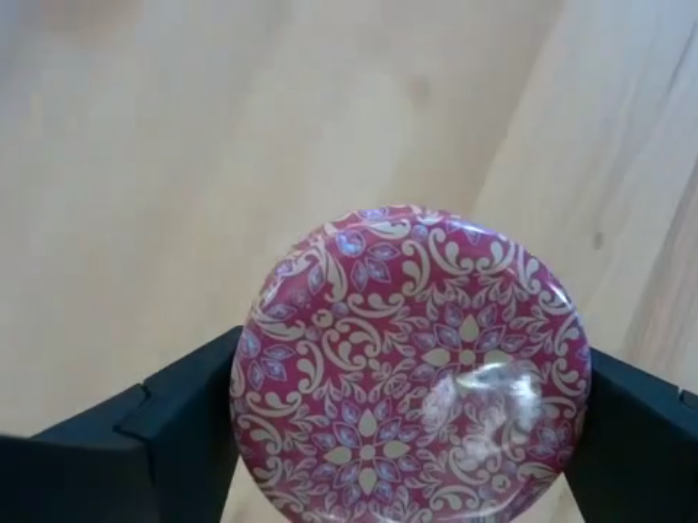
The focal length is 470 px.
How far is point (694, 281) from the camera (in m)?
0.230
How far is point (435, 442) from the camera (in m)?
0.079
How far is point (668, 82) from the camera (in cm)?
24.4
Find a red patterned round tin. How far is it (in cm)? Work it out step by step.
Pixel: (410, 365)
Opposite edges: (233, 364), (589, 364)
Size in pixels = 589 − 233 = 356 px
Physical size ≈ 6.1 cm
Depth = focal length × physical size / size in pixels = 470 × 6.1 / 356 = 8.1 cm
